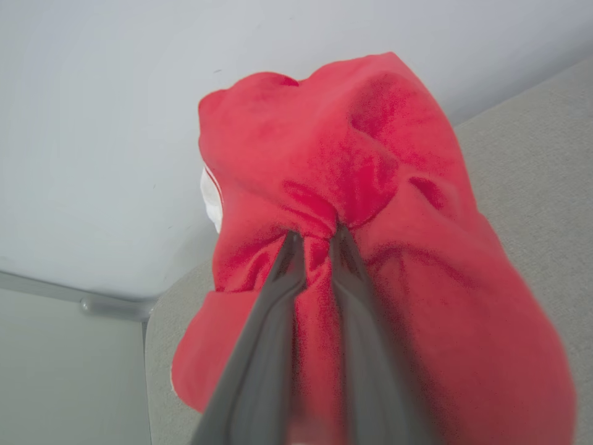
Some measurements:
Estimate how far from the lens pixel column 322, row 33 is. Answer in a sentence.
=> The camera sees pixel column 322, row 33 at a depth of 15.9 inches.
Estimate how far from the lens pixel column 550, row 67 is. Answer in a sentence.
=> The camera sees pixel column 550, row 67 at a depth of 22.5 inches.
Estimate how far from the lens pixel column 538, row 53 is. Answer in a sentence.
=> The camera sees pixel column 538, row 53 at a depth of 20.9 inches.
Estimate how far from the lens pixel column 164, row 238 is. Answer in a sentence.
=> The camera sees pixel column 164, row 238 at a depth of 26.6 inches.
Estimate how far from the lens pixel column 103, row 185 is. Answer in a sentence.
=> The camera sees pixel column 103, row 185 at a depth of 20.3 inches.
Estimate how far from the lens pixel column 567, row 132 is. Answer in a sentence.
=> The camera sees pixel column 567, row 132 at a depth of 13.8 inches.
